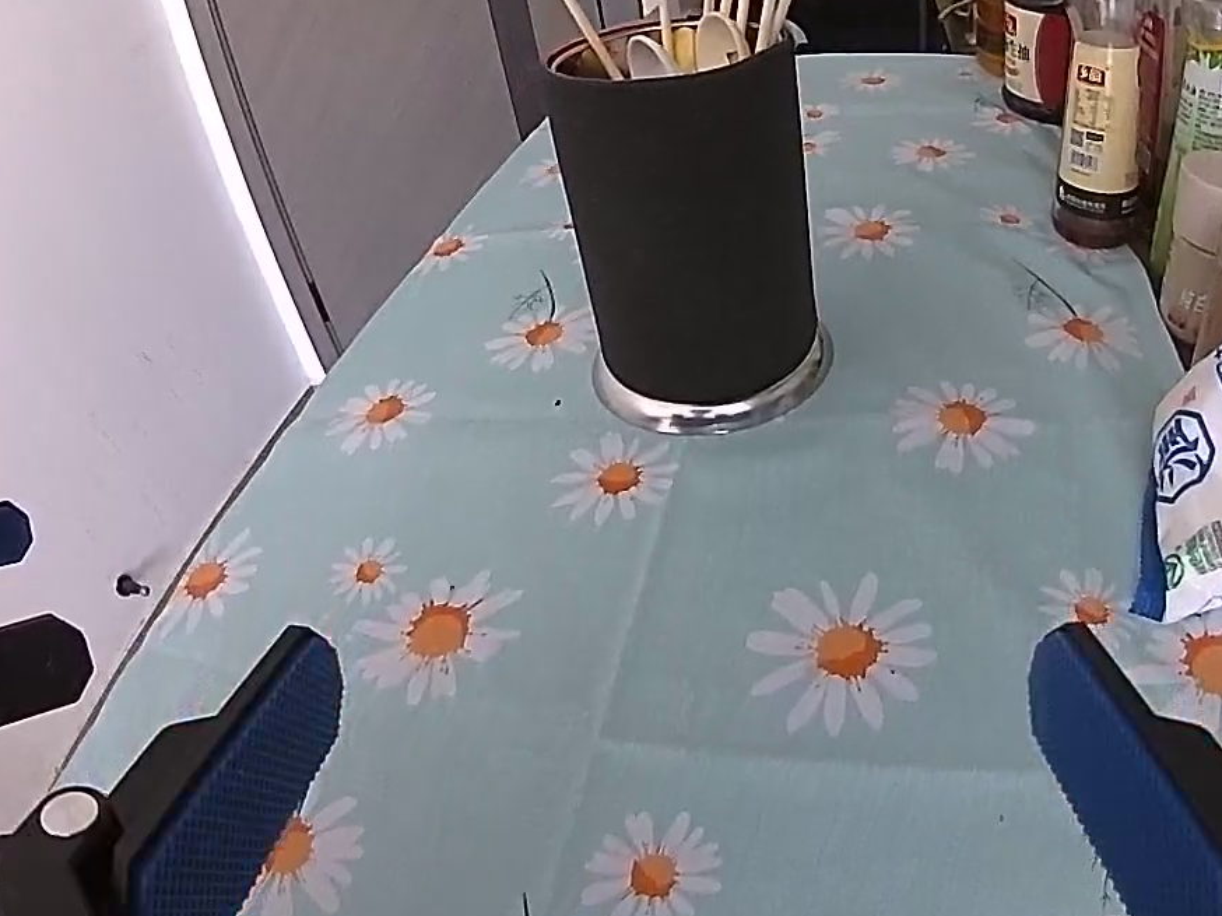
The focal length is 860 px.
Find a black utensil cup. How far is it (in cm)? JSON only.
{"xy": [685, 175], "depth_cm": 32.3}
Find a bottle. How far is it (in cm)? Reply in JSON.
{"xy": [1096, 181], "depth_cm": 44.4}
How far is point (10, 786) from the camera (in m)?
1.073
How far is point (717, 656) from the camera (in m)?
0.294
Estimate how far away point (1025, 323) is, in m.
0.419
